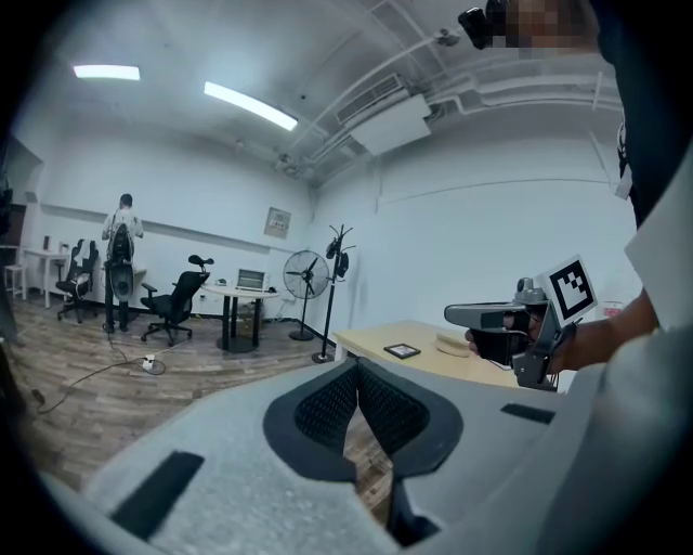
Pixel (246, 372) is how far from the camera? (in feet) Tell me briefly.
Maybe 4.4 feet.

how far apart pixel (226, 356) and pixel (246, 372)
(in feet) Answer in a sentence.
That's roughly 1.3 feet.

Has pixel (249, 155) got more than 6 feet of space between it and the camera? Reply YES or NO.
YES

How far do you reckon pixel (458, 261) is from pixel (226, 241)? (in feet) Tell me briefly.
About 11.1 feet apart.

